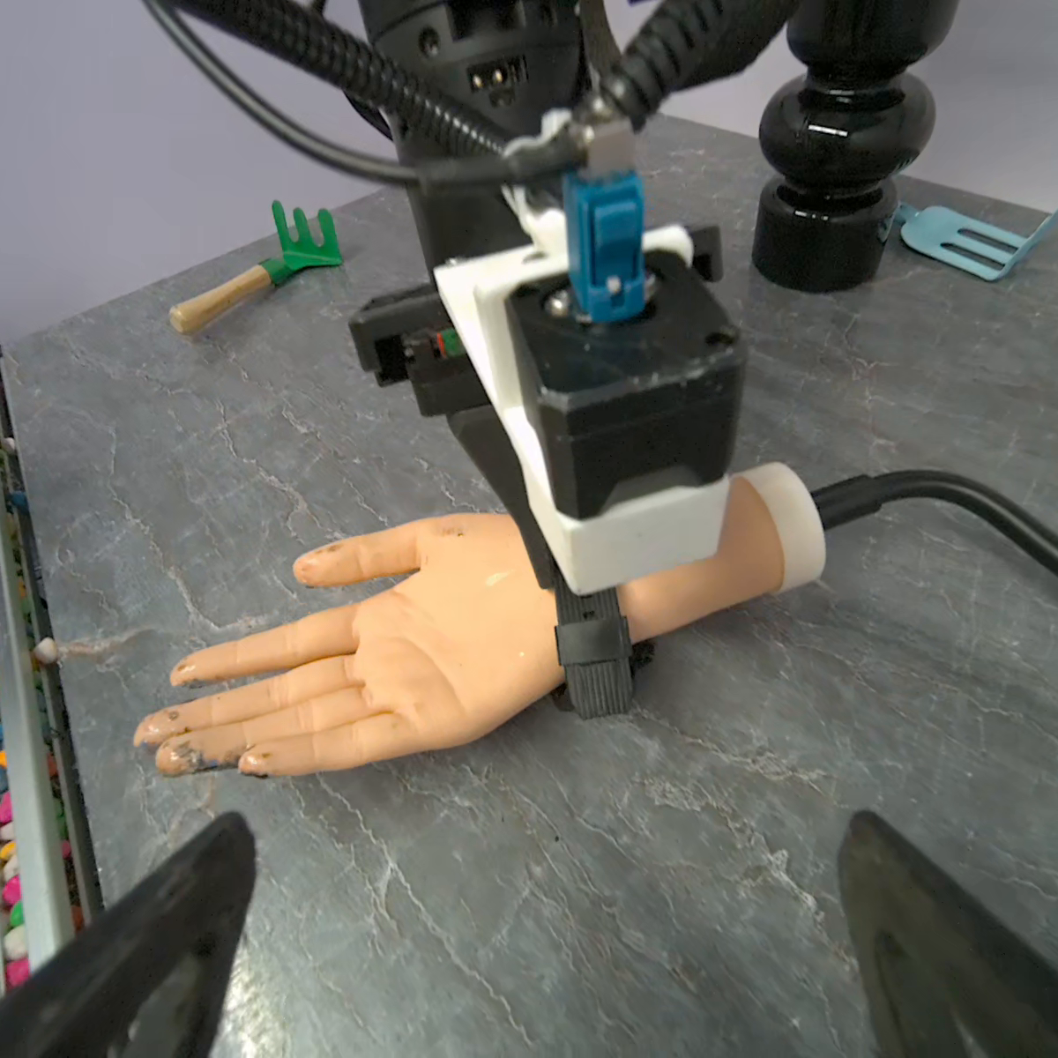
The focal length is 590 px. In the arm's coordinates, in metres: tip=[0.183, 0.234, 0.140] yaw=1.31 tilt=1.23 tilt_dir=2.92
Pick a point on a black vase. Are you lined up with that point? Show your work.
Black vase: at (850, 119)
Spot straight below the gripper: (588, 988)
Gap right in the image: about 0.181 m
Gap up in the image: about 0.381 m
Image right, in the arm's axes = (cos(yaw), sin(yaw)) = (cos(1.31), sin(1.31)) = (0.258, 0.966)
Image up, in the arm's axes = (-sin(yaw), cos(yaw)) = (-0.966, 0.258)
Move = gap right * image right + gap up * image up = 0.181 * (0.258, 0.966) + 0.381 * (-0.966, 0.258) = (-0.321, 0.273) m
New position = tip + move = (0.183, 0.234) + (-0.321, 0.273) = (-0.138, 0.507) m
Length of the move = sqrt((-0.321)^2 + 0.273^2) = 0.421 m
Lined up (within 0.02 m)? 0.421 >= 0.02, so no
